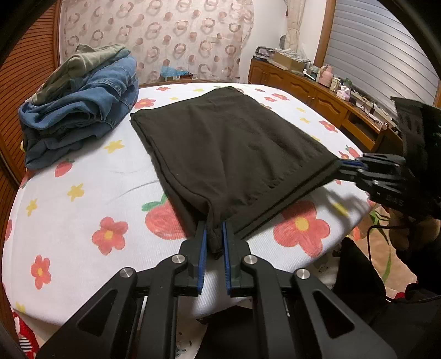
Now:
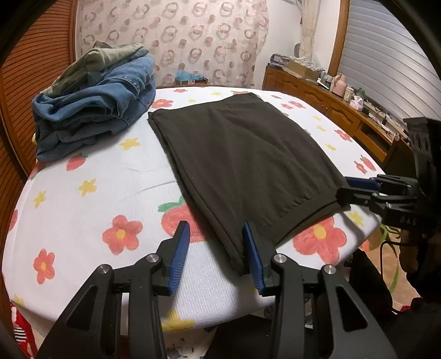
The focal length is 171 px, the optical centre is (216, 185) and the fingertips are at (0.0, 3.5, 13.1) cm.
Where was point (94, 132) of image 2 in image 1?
[80, 137]
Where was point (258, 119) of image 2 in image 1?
[239, 114]
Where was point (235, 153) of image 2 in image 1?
[218, 150]
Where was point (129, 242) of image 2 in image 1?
[116, 242]
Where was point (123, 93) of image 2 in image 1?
[105, 97]
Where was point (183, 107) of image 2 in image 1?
[165, 105]
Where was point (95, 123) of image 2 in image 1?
[80, 128]
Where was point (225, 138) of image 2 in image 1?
[204, 135]
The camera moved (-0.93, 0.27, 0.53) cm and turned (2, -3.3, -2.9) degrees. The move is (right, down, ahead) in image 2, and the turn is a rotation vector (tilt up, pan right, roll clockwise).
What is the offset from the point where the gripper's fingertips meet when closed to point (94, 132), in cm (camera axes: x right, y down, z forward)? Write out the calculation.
In image 1: (80, 137)
Lens distortion: too large to triangulate
Depth by eye ≈ 17.6 cm
Right of the camera ≈ -16.1 cm
Down from the camera ≈ -7.0 cm
Offset = (right, down, depth) - fingertips = (-16.1, -7.0, 17.6) - (0.0, 3.5, 13.1) = (-16.1, -10.5, 4.5) cm
Between the fingers? no
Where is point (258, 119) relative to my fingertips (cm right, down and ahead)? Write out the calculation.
In image 1: (239, 114)
Lens distortion: small
Without the rotation = (239, 114) rotated by (-2, 3.3, 2.9) degrees = (252, 122)
Shift in x = 252 - 258 = -6 px, too small to triangulate
Depth by eye ≈ 23.5 cm
Right of the camera ≈ 6.2 cm
Down from the camera ≈ -9.8 cm
Offset = (right, down, depth) - fingertips = (6.2, -9.8, 23.5) - (0.0, 3.5, 13.1) = (6.2, -13.3, 10.4) cm
Between the fingers? no
